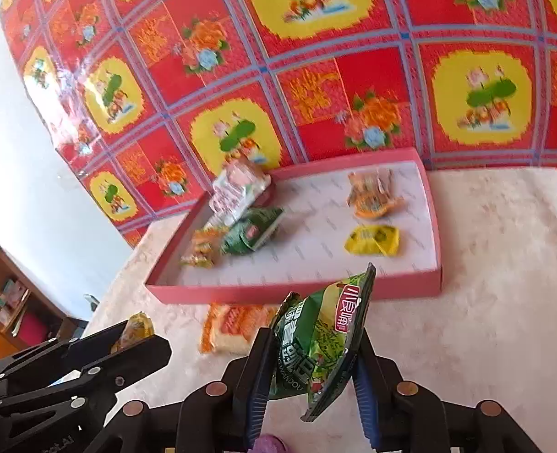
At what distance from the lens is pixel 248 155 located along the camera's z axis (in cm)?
35.2

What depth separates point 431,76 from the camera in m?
0.222

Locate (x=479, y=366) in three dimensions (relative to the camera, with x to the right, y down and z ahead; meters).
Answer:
(0.118, 0.080, 0.120)

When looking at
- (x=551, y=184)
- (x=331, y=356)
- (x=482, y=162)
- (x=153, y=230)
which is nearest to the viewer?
(x=331, y=356)

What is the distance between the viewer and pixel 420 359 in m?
0.143

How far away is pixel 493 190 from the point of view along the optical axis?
8.64 inches

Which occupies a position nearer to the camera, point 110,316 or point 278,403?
point 278,403

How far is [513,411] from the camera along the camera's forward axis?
8.8 cm

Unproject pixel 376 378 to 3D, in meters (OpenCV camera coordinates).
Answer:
(0.030, 0.047, 0.074)

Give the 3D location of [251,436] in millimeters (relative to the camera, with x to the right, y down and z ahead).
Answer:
(-10, 58, 62)

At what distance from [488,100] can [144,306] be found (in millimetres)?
446

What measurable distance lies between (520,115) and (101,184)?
64.2 cm

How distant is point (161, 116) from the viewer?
337mm

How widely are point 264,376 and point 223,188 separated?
0.912 ft

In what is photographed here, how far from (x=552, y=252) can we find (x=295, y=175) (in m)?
0.287

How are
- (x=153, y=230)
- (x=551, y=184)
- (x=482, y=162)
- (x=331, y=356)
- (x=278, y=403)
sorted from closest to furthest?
(x=331, y=356) < (x=278, y=403) < (x=551, y=184) < (x=482, y=162) < (x=153, y=230)

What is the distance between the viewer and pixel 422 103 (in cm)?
24.5

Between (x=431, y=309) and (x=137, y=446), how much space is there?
0.184 metres

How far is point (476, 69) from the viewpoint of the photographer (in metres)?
0.195

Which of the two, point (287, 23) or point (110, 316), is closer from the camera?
point (287, 23)

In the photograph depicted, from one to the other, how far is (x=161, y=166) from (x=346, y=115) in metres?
0.274

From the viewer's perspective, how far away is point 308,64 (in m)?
0.256

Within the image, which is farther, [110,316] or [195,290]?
[110,316]
